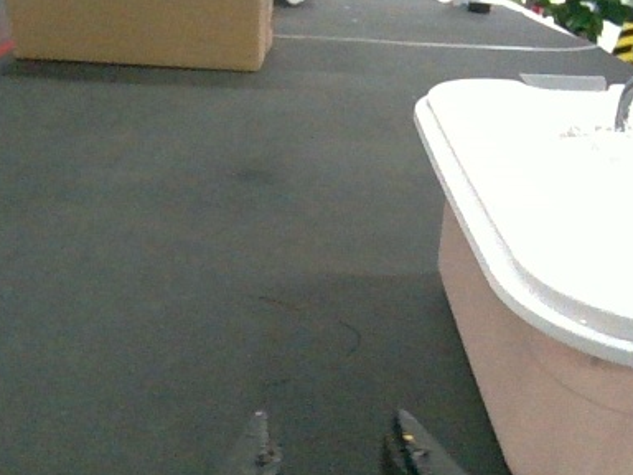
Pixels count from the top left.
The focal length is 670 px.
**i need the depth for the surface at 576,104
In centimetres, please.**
~49.3 cm

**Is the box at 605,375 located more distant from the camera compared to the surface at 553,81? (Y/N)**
N

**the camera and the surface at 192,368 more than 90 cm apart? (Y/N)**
N

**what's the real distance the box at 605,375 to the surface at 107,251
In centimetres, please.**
~44.4 cm

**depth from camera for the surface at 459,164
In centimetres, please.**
~39.5 cm

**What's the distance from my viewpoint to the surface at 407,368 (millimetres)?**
~466 mm

